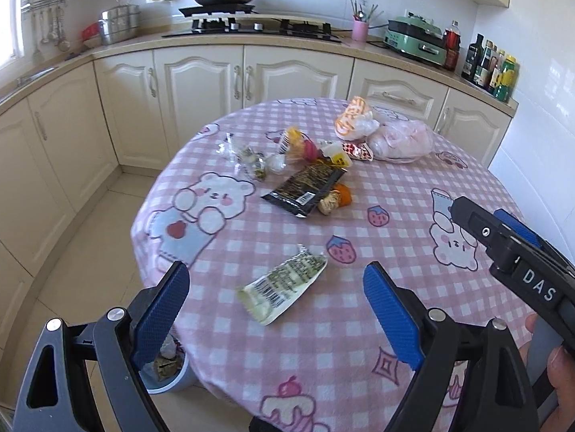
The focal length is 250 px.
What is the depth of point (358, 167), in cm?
32.0
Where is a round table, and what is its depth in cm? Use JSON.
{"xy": [356, 338], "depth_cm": 15.7}
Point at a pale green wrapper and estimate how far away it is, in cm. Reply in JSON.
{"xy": [284, 286], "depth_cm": 18.7}
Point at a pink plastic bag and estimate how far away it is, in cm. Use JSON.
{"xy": [400, 140], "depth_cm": 31.6}
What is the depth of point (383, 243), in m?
0.227
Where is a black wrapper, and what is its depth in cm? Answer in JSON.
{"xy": [308, 190], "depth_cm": 26.4}
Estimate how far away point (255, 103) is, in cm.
95.6
